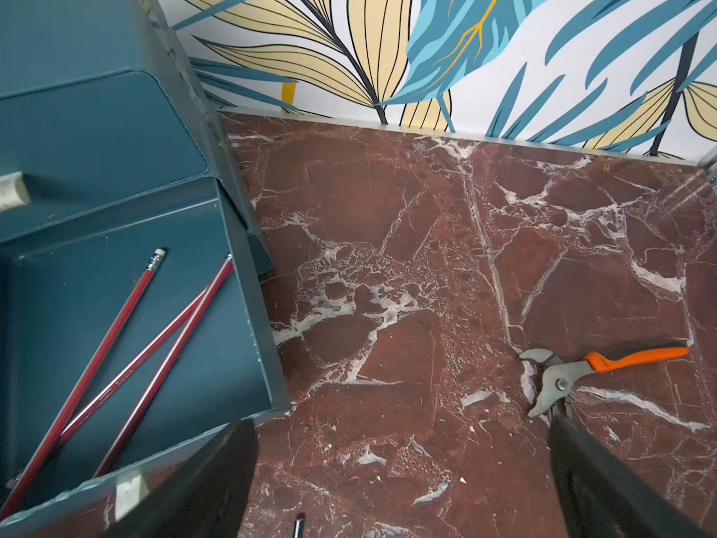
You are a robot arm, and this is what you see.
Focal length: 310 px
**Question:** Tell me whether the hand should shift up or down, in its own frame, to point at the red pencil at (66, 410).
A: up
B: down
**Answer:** B

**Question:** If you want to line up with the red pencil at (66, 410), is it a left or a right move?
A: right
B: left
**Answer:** B

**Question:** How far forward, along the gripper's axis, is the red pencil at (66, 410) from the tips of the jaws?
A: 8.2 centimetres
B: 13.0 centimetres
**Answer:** A

